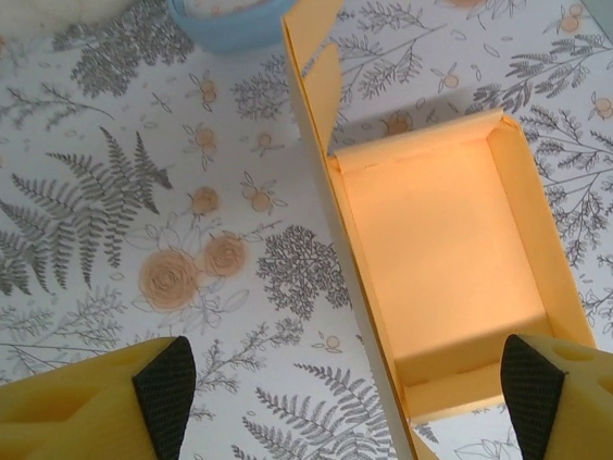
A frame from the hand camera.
| required lateral move for the box at column 443, row 255 | right |
| the box at column 443, row 255 approach-axis distance ahead of gripper | 6 inches |
